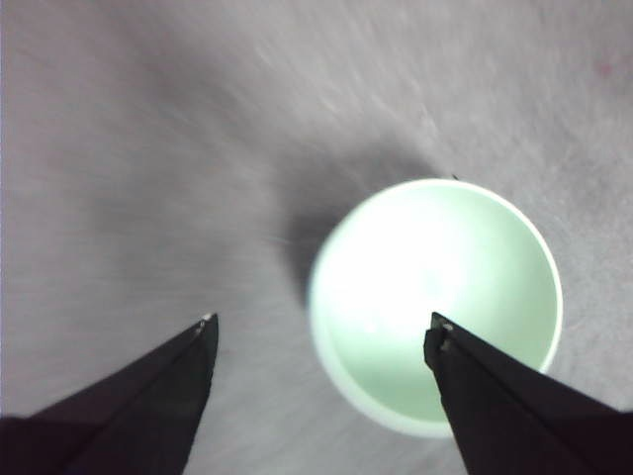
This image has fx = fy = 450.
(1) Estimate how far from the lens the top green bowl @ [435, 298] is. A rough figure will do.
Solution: Around 33cm
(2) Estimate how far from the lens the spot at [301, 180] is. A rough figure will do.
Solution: Around 35cm
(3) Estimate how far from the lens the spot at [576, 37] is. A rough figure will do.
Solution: Around 38cm
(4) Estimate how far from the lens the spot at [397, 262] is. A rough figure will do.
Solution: Around 33cm
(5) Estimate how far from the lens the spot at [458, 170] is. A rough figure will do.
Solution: Around 36cm
